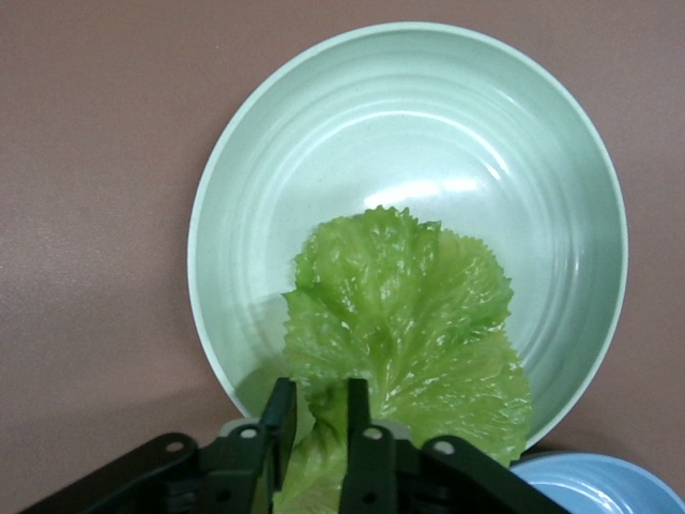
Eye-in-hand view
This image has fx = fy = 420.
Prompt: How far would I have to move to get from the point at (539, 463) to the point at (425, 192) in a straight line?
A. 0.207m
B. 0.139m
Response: B

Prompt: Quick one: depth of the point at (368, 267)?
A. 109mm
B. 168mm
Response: B

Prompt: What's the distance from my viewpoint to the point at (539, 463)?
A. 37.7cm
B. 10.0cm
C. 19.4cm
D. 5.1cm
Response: C

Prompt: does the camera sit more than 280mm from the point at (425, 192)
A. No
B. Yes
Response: A

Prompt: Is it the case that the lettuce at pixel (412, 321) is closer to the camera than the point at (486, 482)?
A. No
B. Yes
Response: A

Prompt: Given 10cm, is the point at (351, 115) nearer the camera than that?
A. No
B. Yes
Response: A

